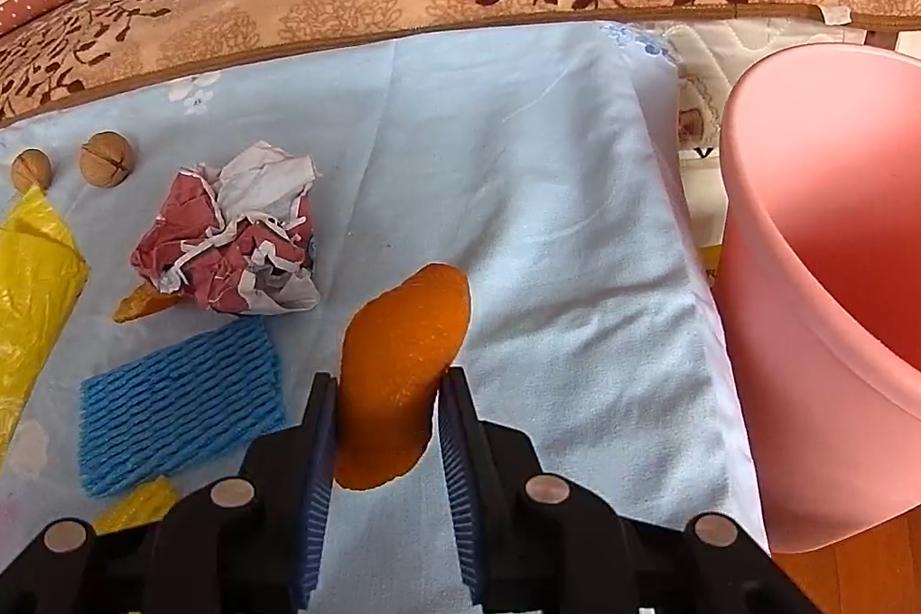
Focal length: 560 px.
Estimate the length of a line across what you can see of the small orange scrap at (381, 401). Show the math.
Real size ≈ 5.6 cm
Edges: (351, 488), (429, 265)
Apparent size = √((429 - 351)² + (488 - 265)²) = 236 px
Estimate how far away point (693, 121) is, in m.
0.457
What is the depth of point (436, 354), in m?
0.118
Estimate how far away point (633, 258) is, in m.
0.190
